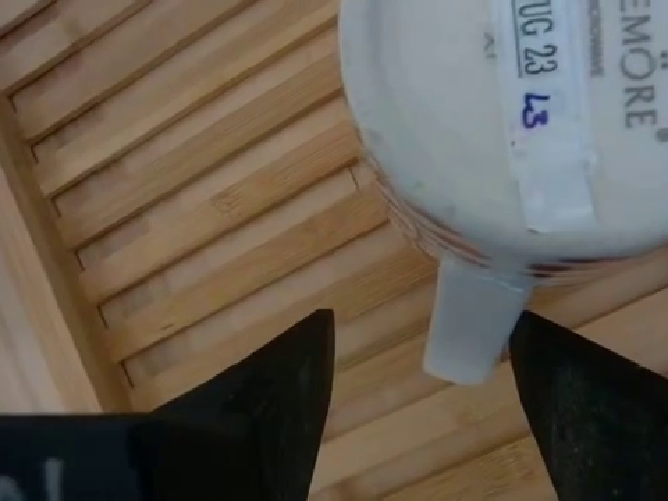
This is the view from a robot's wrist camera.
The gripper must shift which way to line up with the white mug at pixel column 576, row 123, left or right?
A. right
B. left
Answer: A
